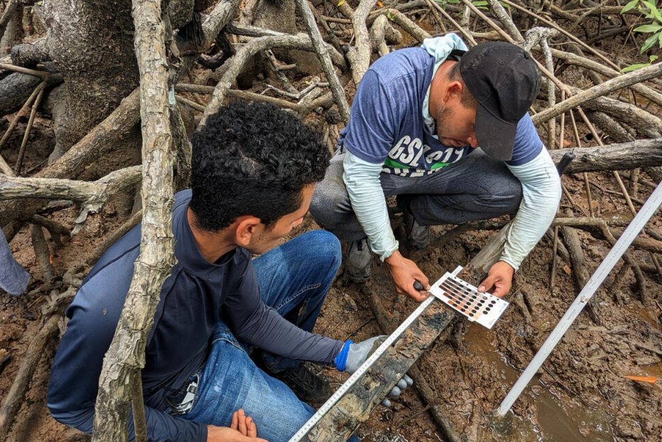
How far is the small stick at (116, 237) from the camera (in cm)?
225.6
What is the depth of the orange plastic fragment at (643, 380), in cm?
238.5
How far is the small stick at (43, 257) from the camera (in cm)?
228.3
